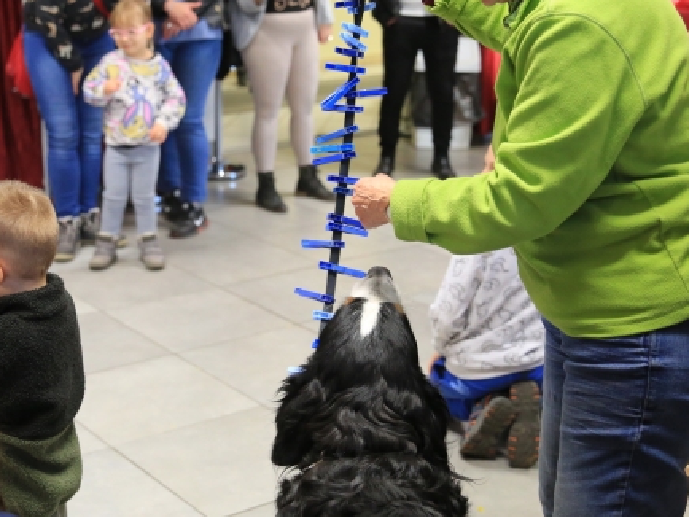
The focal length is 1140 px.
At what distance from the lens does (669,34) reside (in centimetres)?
164

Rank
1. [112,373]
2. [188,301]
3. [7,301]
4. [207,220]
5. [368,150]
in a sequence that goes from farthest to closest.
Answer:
[368,150], [207,220], [188,301], [112,373], [7,301]

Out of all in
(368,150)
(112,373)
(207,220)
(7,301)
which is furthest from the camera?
(368,150)

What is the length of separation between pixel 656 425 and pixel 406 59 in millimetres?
4458

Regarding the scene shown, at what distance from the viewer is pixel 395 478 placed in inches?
69.9

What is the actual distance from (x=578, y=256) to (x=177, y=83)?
332 centimetres

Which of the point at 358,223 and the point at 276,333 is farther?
the point at 276,333

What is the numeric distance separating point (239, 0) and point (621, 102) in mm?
3897

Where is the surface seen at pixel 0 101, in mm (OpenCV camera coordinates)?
(-1622, -745, 5278)

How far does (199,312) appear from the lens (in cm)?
430

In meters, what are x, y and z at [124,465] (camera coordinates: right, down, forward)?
(-0.61, 0.58, 3.12)

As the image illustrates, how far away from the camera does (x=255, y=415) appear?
11.3 ft

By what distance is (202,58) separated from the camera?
519cm

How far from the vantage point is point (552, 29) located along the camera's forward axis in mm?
1569

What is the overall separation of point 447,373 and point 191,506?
880mm

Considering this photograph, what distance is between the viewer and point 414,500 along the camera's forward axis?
1.74 metres

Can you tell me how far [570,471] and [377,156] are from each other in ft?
16.8

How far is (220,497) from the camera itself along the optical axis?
2.97 m

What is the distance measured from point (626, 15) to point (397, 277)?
3.18m

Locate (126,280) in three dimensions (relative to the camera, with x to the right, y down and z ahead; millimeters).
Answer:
(-896, 92, 4629)

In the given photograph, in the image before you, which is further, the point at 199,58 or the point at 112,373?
the point at 199,58

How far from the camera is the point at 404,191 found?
1700mm

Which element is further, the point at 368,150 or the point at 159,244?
the point at 368,150
